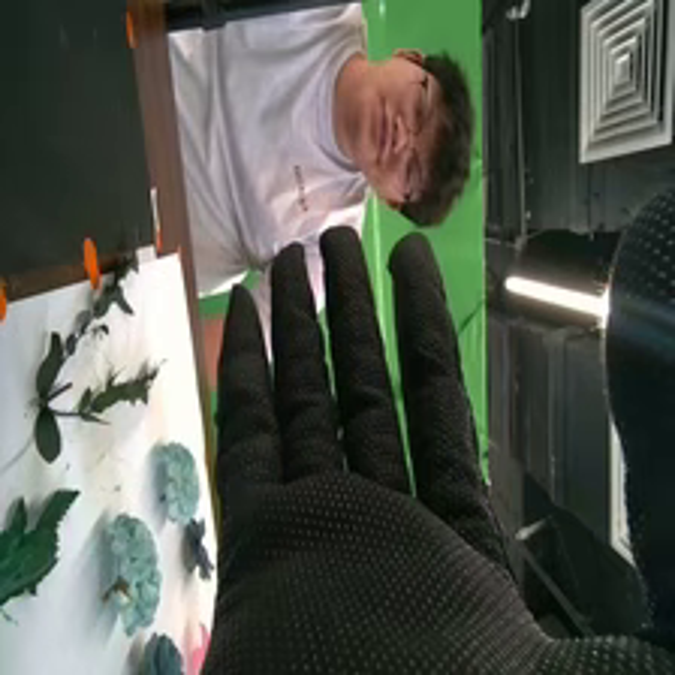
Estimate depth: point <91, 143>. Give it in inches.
The depth is 9 inches.
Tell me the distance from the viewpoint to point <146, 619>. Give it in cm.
Estimated at 20 centimeters.
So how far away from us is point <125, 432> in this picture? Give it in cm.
24 centimeters or so.
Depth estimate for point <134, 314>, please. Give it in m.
The camera is 0.27 meters from point <134, 314>.
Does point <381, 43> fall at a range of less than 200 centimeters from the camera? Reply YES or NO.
YES
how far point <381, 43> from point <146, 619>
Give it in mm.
Close to 1282 millimeters.
